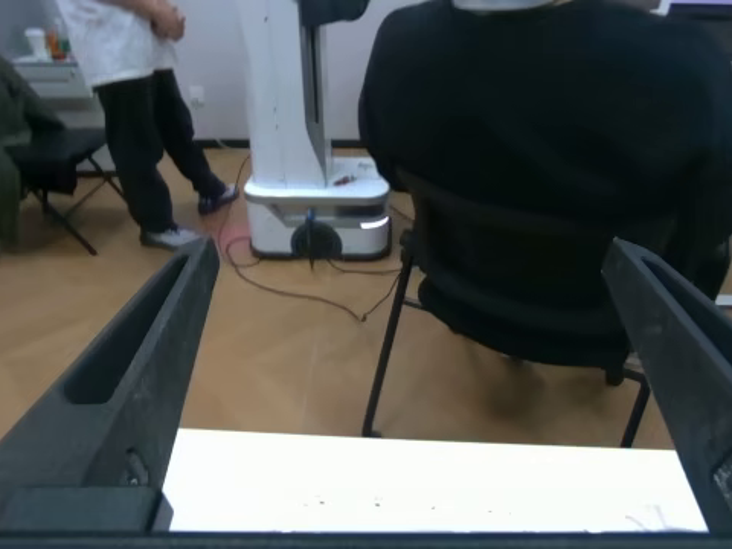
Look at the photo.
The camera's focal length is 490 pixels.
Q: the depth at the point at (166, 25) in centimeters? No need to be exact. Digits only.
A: 166
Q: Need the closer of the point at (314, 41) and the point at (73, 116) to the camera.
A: point at (314, 41)
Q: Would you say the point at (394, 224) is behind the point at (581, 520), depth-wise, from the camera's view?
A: Yes.
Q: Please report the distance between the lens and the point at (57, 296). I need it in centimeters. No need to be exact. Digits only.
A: 181
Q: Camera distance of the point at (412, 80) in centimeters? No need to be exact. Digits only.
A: 72
